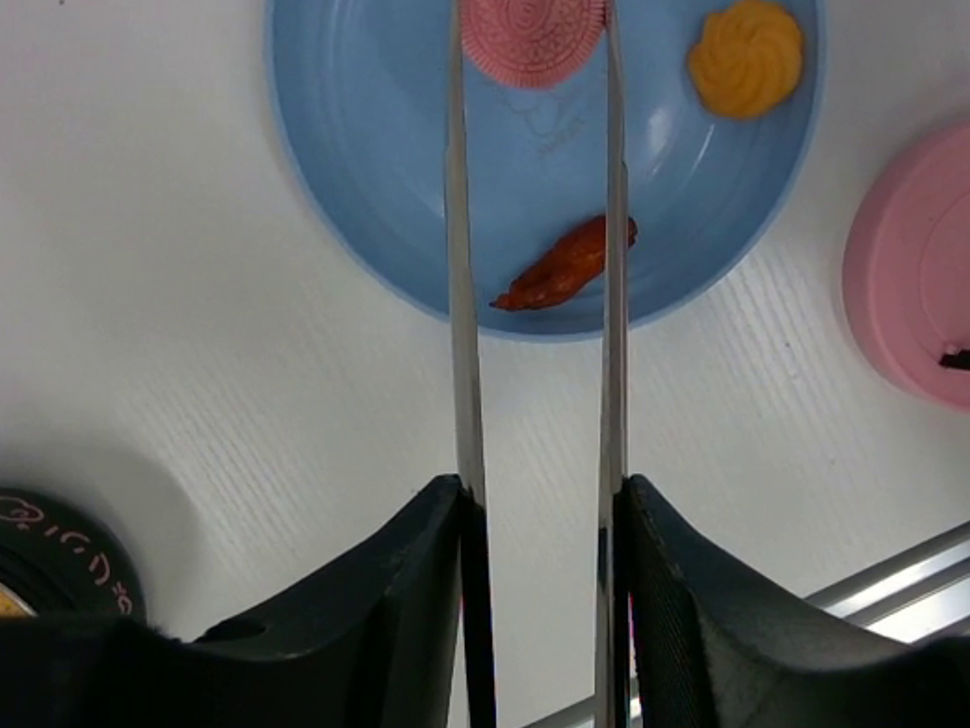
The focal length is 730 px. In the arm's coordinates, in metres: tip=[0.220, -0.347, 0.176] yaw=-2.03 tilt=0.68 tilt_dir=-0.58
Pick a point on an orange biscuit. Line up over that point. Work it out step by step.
Orange biscuit: at (746, 56)
Spot straight below the gripper: (507, 373)
Offset right in the picture ≈ 0.085 m
Offset up in the picture ≈ 0.119 m
Picture right, in the arm's axes = (cos(yaw), sin(yaw)) = (cos(-2.03), sin(-2.03)) = (-0.443, -0.896)
Picture up, in the arm's axes = (-sin(yaw), cos(yaw)) = (0.896, -0.443)
Move = offset right × picture right + offset up × picture up = 0.085 × (-0.443, -0.896) + 0.119 × (0.896, -0.443) = (0.069, -0.129) m
Target = tip + move = (0.220, -0.347) + (0.069, -0.129) = (0.289, -0.476) m
Distance to move = √(0.069² + (-0.129)²) = 0.146 m
Lined up already (within 0.02 m)? 0.146 ≥ 0.02, so no
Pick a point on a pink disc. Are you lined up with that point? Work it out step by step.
Pink disc: at (532, 8)
Spot straight below the gripper: (507, 373)
Offset right in the picture ≈ 0.005 m
Offset up in the picture ≈ 0.115 m
Picture right, in the arm's axes = (cos(yaw), sin(yaw)) = (cos(-2.03), sin(-2.03)) = (-0.443, -0.896)
Picture up, in the arm's axes = (-sin(yaw), cos(yaw)) = (0.896, -0.443)
Move = offset right × picture right + offset up × picture up = 0.005 × (-0.443, -0.896) + 0.115 × (0.896, -0.443) = (0.101, -0.055) m
Target = tip + move = (0.220, -0.347) + (0.101, -0.055) = (0.321, -0.402) m
Distance to move = √(0.101² + (-0.055)²) = 0.115 m
Lined up (within 0.02 m)? 0.115 ≥ 0.02, so no
